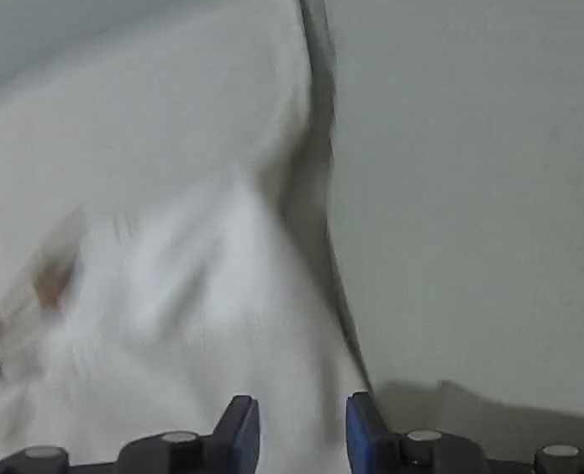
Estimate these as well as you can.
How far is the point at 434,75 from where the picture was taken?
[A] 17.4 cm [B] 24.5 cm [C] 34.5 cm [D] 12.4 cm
B
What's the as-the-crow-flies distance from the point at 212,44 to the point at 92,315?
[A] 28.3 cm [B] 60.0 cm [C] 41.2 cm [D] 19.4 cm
A
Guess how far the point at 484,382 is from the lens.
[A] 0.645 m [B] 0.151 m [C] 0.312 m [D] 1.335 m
B
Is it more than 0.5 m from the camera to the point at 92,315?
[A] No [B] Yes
A
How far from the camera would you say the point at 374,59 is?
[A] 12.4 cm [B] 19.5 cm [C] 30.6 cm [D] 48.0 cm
C
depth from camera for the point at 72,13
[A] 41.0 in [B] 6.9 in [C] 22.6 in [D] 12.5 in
C
